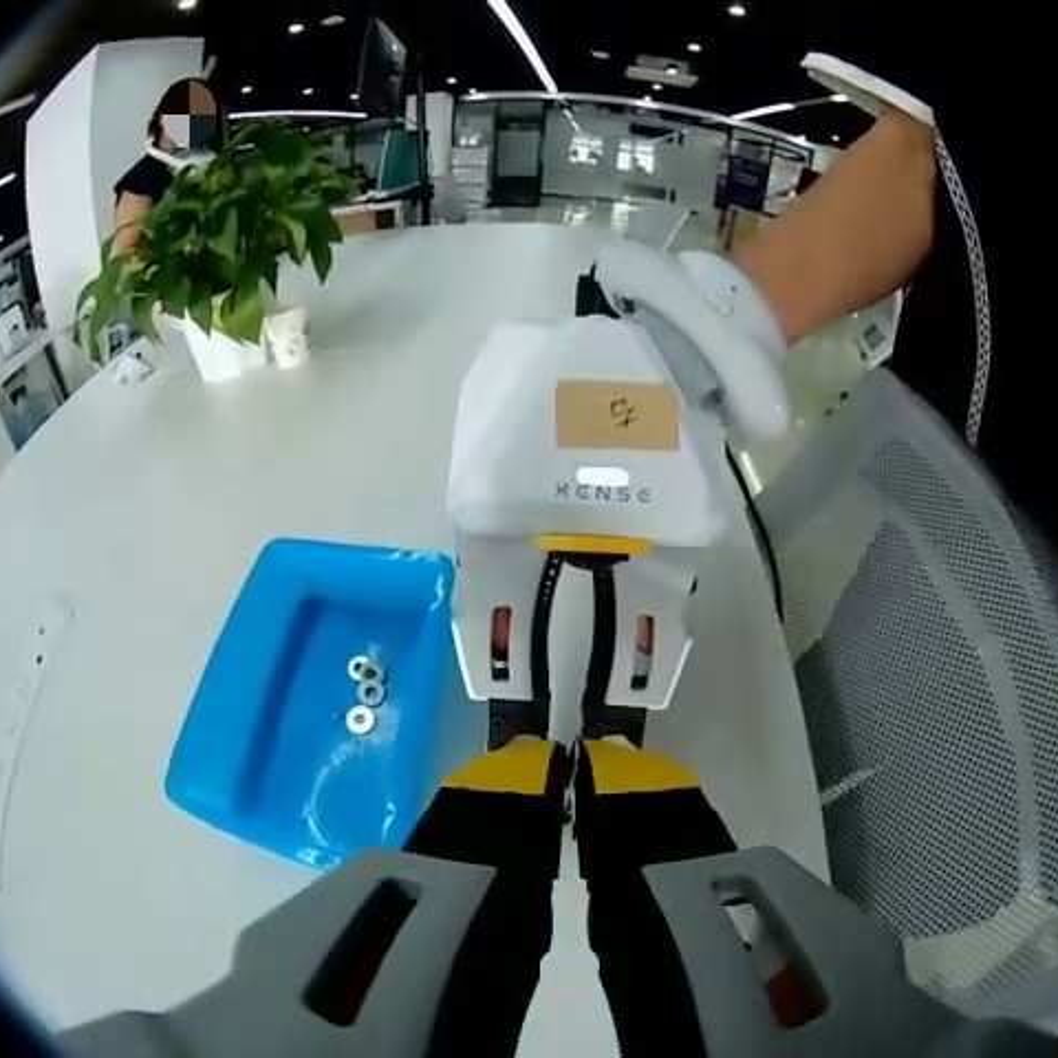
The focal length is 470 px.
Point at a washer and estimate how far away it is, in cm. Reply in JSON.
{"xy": [360, 717], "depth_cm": 22.0}
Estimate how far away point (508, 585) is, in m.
0.157
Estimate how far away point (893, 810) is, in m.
0.181
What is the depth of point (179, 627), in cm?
24.0
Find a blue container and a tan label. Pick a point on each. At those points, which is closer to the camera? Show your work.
Blue container: at (272, 765), depth ~ 19.1 cm
Tan label: at (633, 417), depth ~ 9.4 cm
Comparison: 9.4 < 19.1
Closer to the camera: tan label
